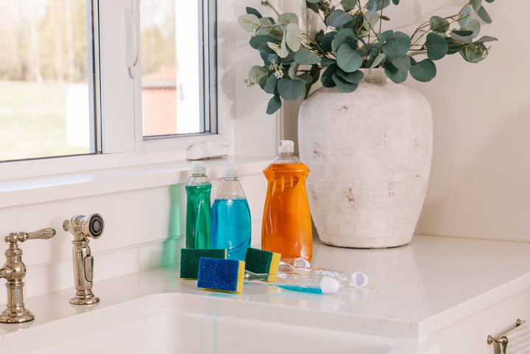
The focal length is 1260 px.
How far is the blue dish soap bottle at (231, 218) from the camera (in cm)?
270.7
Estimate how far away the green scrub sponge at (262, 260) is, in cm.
256.7
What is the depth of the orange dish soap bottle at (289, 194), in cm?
274.4
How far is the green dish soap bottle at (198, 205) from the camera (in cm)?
269.5
